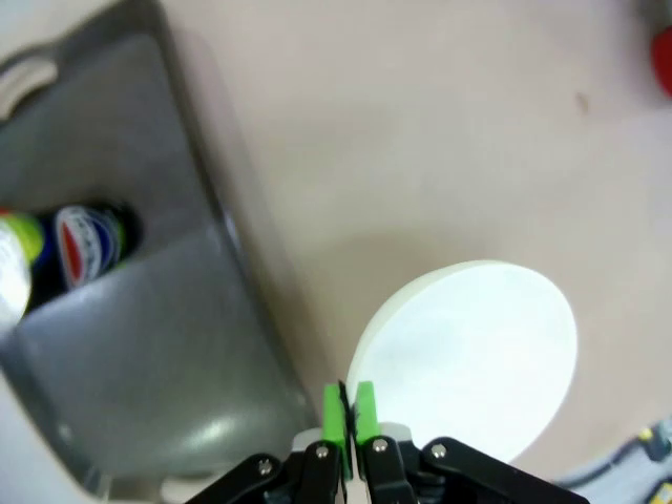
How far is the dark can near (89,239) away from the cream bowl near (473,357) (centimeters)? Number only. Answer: 20.0
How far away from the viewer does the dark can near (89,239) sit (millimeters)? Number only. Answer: 177
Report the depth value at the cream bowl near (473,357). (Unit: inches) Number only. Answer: 5.9
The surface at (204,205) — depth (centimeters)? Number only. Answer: 23.5
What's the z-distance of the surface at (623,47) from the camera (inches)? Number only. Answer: 8.0
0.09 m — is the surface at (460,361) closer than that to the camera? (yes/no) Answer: no
